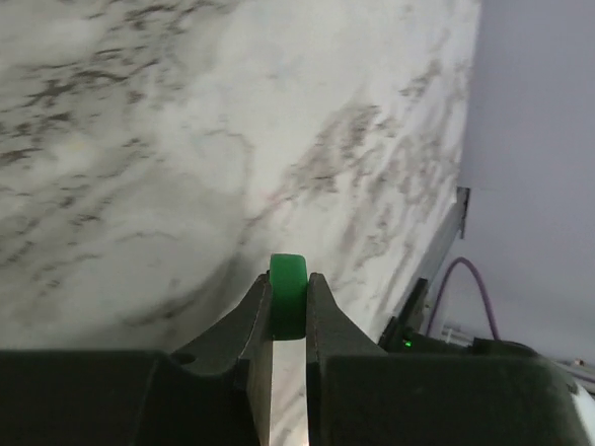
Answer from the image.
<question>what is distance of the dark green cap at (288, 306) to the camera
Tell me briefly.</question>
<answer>From the viewpoint of this photo, the dark green cap at (288, 306) is 0.129 m away.</answer>
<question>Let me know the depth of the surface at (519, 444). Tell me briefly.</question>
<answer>In this image, the depth of the surface at (519, 444) is roughly 0.028 m.</answer>
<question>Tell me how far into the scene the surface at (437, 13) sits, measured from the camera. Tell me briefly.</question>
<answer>The camera is separated from the surface at (437, 13) by 0.300 m.</answer>
